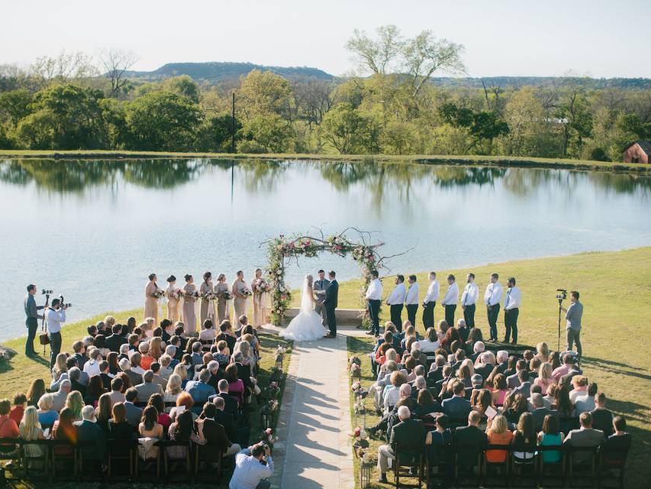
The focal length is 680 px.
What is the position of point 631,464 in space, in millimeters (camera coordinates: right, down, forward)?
(4487, 3228, 10049)

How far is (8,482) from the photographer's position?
30.0 ft

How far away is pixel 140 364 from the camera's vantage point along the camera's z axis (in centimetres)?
1153

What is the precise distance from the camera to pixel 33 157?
7431 centimetres

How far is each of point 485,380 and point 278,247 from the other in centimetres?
815

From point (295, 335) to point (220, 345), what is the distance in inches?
197

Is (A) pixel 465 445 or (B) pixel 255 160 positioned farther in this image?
(B) pixel 255 160

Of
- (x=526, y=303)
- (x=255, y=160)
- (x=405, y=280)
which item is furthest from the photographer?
(x=255, y=160)

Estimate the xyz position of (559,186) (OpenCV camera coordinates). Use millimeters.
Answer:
(22163, -5543, 65025)

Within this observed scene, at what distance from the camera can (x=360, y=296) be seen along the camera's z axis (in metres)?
18.2

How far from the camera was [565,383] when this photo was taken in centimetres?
1076

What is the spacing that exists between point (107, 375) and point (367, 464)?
14.0ft

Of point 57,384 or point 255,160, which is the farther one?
point 255,160

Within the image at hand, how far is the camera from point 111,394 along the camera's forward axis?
974 centimetres

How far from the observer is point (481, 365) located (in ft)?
37.3

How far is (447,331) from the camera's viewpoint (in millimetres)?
13017

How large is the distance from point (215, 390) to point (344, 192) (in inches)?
1814

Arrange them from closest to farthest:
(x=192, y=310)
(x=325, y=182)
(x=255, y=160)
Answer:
(x=192, y=310) < (x=325, y=182) < (x=255, y=160)

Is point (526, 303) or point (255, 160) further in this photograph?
point (255, 160)

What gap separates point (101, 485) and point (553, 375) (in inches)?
293

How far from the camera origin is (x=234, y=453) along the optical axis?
9526 millimetres

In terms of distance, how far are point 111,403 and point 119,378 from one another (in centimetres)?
41

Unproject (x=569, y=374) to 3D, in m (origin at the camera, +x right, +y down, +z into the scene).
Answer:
(4.07, 2.16, 11.42)
